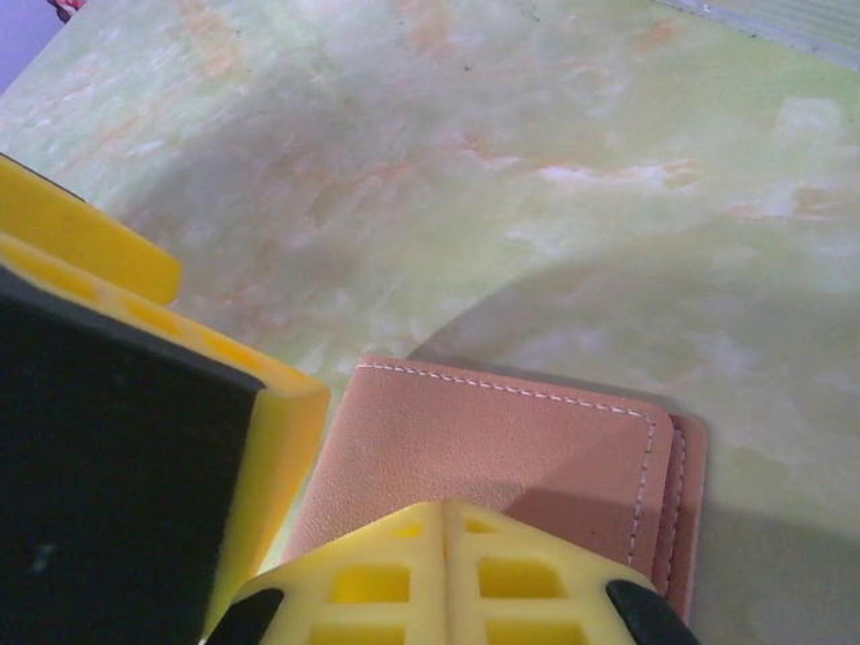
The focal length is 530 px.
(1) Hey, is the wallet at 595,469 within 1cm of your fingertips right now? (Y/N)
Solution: N.
